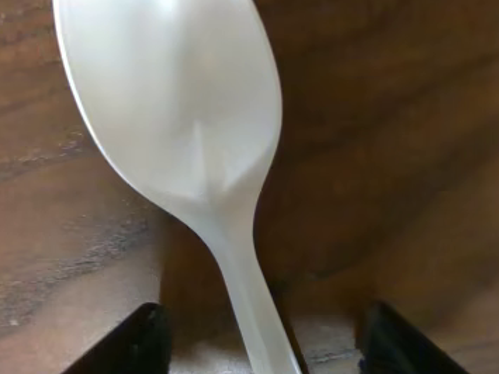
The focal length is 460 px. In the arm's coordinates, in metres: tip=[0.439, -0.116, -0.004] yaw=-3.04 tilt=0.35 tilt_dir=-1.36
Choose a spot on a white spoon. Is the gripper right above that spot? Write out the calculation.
White spoon: at (169, 62)
Going straight down, the gripper lands at: (257, 329)
Error right in the picture ~ -0.016 m
Error up in the picture ~ 0.057 m
Picture right, in the arm's axes = (cos(yaw), sin(yaw)) = (cos(-3.04), sin(-3.04)) = (-0.995, -0.101)
Picture up, in the arm's axes = (-sin(yaw), cos(yaw)) = (0.101, -0.995)
Move = error right * picture right + error up * picture up = -0.016 * (-0.995, -0.101) + 0.057 * (0.101, -0.995) = (0.022, -0.055) m
Target = tip + move = (0.439, -0.116) + (0.022, -0.055) = (0.461, -0.171) m
Distance to move = sqrt(0.022**2 + (-0.055)**2) = 0.059 m
Lined up (within 0.02 m)? 0.059 >= 0.02, so no
